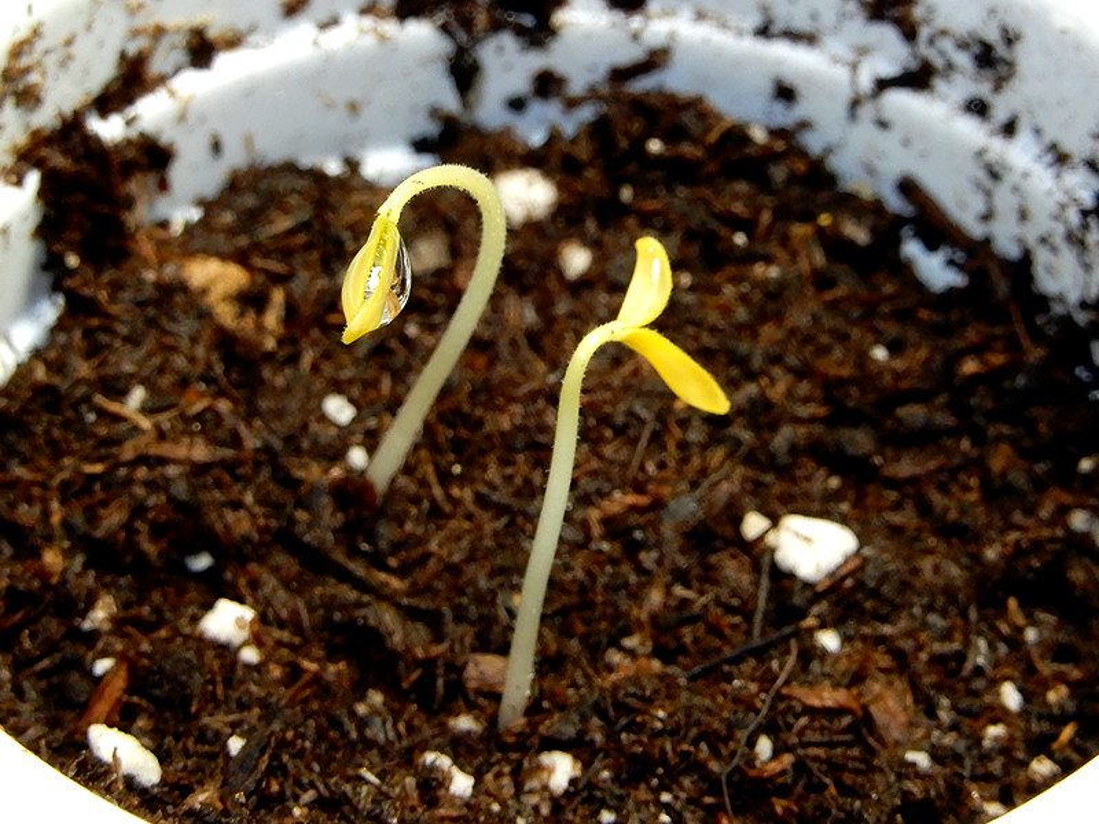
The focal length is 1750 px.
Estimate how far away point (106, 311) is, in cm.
13.6
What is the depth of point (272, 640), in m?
0.121
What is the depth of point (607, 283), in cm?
14.6
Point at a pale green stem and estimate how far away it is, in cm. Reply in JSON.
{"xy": [547, 530], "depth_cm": 11.0}
